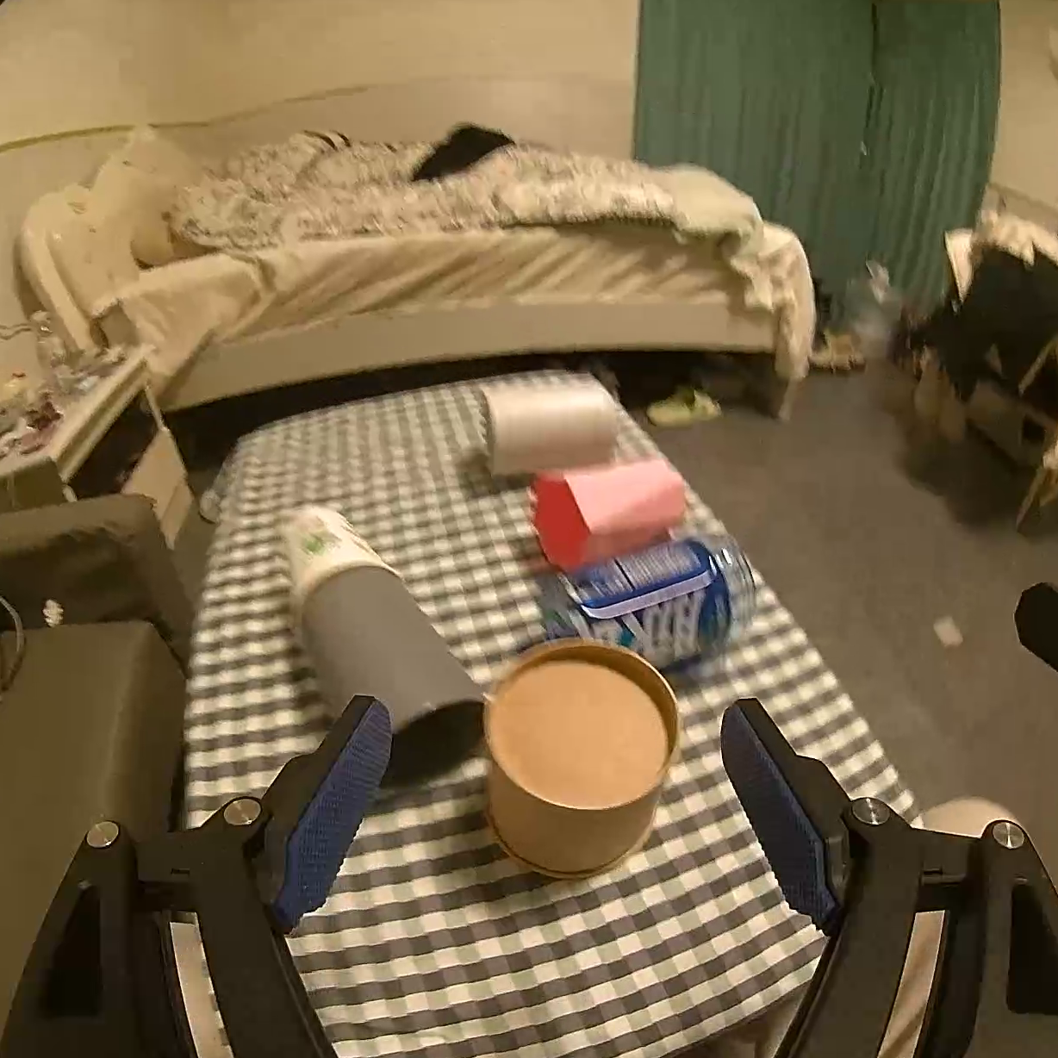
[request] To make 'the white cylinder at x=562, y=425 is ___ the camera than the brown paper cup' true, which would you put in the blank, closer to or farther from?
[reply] Farther from
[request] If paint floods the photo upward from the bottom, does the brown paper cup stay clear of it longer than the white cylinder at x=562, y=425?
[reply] No
